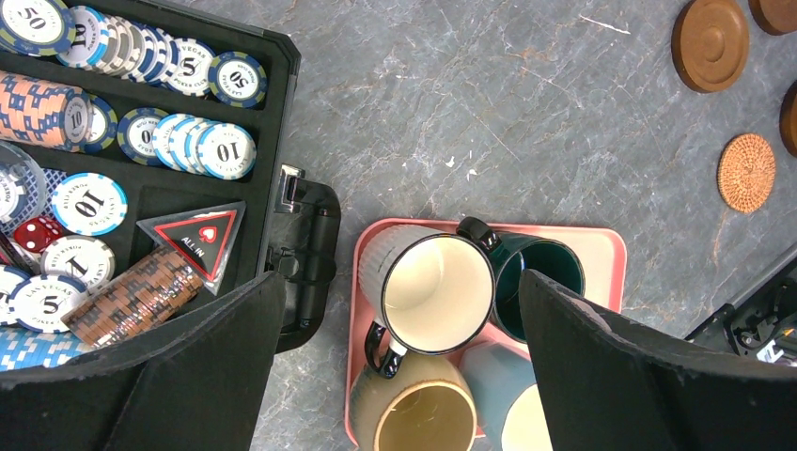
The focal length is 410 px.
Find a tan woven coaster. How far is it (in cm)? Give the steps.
Location: (745, 174)
Opposite edges: (734, 208), (758, 135)
Apparent span = sqrt((758 - 734)**2 + (208 - 135)**2) = 77 px
Actual span ~ 9.8 cm
Depth = focal length * actual span / apparent span = 410 * 9.8 / 77 = 52.2 cm
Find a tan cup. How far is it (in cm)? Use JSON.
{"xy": [414, 409], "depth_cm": 36.6}
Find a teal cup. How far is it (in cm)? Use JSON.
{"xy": [516, 251], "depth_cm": 32.1}
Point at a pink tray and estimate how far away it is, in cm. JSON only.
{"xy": [596, 244], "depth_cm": 44.8}
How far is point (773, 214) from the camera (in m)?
0.540
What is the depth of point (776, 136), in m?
0.527
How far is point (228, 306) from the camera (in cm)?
10.3
